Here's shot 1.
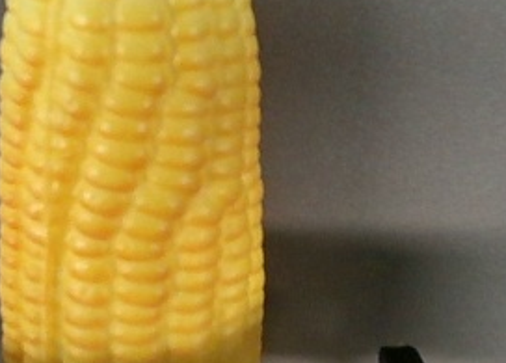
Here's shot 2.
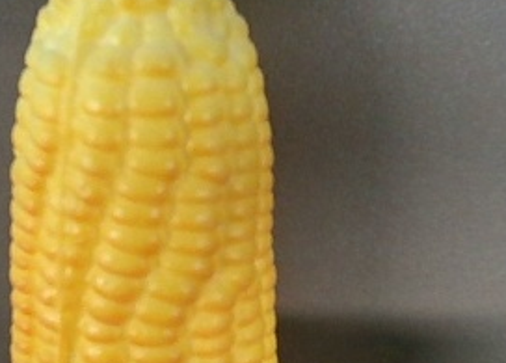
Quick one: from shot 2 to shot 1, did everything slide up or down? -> up
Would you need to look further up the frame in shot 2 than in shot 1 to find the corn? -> no
